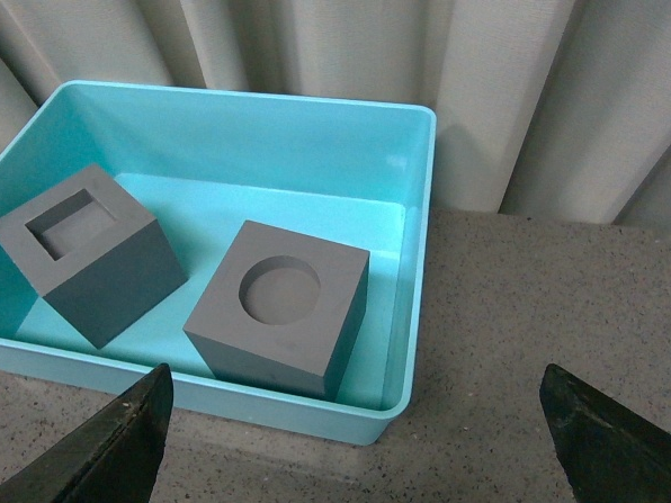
| distance from fingertips to the box at column 331, row 169 (metres) | 0.325 |
